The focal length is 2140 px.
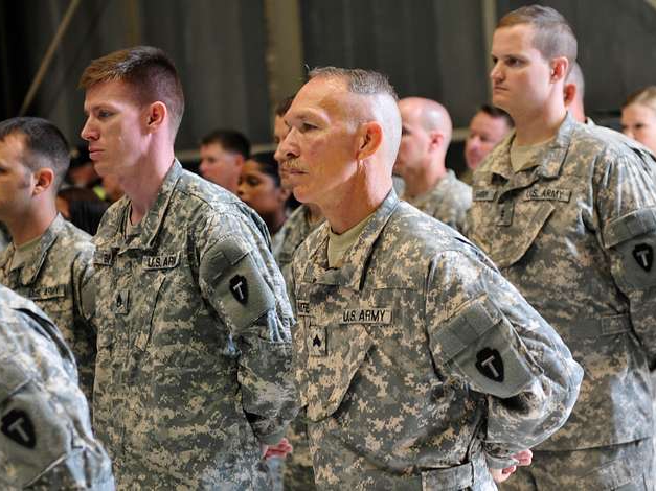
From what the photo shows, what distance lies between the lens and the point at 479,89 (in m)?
12.2

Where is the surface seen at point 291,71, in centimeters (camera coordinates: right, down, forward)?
(-25, -118, 1450)

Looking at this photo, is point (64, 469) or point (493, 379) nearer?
point (64, 469)

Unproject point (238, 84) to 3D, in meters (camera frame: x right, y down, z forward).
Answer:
(-0.65, -1.17, 15.48)

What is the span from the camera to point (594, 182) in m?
5.91

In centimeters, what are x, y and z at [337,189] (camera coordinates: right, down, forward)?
(2, -11, 430)

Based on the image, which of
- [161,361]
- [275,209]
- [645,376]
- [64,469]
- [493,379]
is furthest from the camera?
[275,209]

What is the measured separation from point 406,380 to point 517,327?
0.24 metres

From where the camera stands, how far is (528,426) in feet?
13.3

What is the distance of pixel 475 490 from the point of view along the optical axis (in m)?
4.05

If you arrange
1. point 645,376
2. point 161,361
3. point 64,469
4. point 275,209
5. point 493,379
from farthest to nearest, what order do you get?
1. point 275,209
2. point 645,376
3. point 161,361
4. point 493,379
5. point 64,469

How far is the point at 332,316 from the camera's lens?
4.26m

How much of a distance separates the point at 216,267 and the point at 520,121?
1.70 meters

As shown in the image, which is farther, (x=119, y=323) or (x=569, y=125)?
(x=569, y=125)

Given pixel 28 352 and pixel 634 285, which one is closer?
pixel 28 352

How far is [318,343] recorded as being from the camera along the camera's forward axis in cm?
431

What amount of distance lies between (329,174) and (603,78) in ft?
22.1

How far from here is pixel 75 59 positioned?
58.5 feet

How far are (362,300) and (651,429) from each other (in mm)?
2014

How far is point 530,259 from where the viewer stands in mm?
6024

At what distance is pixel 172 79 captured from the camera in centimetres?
558

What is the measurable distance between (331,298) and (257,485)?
102cm

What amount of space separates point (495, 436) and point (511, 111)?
242 centimetres
